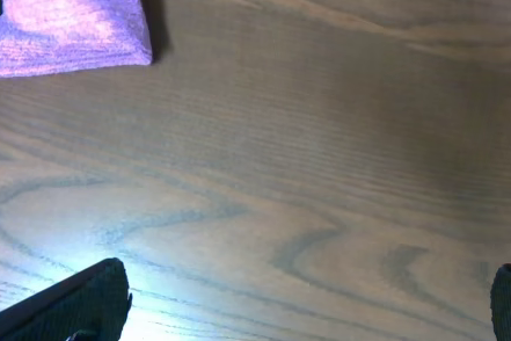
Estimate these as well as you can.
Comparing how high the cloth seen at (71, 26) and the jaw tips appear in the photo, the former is higher.
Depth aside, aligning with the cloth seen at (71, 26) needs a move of 187 mm left and 40 mm up.
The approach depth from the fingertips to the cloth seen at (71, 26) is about 237 mm.
